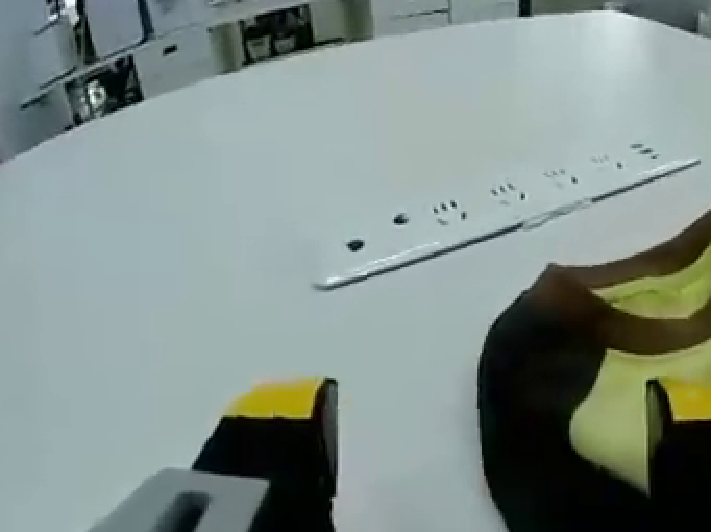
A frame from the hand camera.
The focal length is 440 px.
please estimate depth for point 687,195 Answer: 22.8 cm
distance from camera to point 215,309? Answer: 24.6 cm
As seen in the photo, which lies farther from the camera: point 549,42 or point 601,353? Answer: Point 549,42
